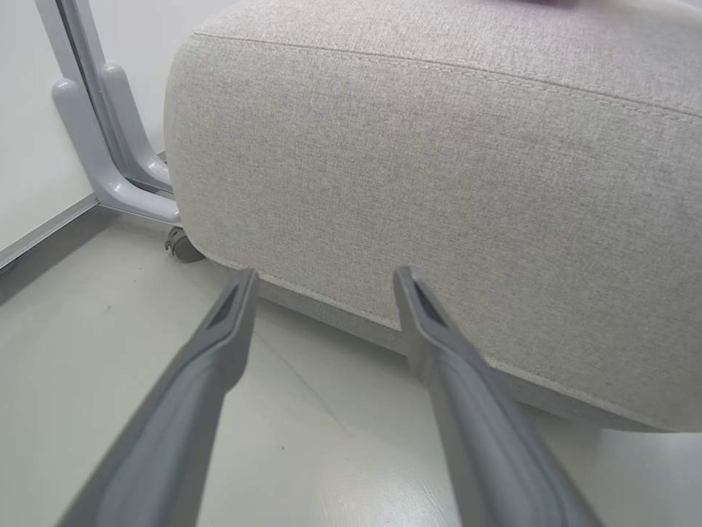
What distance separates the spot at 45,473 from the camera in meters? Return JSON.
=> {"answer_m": 0.333}
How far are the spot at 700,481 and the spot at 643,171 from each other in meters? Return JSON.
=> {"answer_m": 0.376}
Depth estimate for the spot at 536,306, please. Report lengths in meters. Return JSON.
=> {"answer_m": 0.262}
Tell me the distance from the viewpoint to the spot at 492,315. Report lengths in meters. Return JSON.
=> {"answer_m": 0.283}
